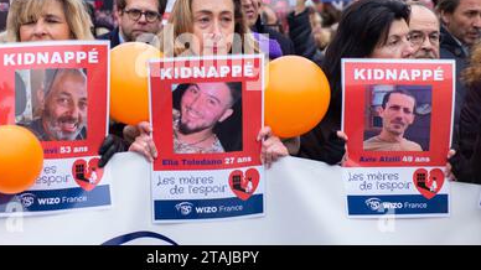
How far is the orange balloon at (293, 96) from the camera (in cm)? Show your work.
Edge pixels: (295, 55), (295, 137)
True span ≈ 36.3 cm
Span in the image = 137 − 55 = 82 px
Focal length ≈ 870 px
Depth = focal length × true span ÷ span in the image = 870 × 36.3 ÷ 82 = 385.1 cm
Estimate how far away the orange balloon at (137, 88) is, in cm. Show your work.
Edge pixels: (140, 41), (123, 123)
True span ≈ 36.4 cm
Span in the image = √((140 − 123)² + (123 − 41)²) = 84 px
Depth = focal length × true span ÷ span in the image = 870 × 36.4 ÷ 84 = 377.0 cm
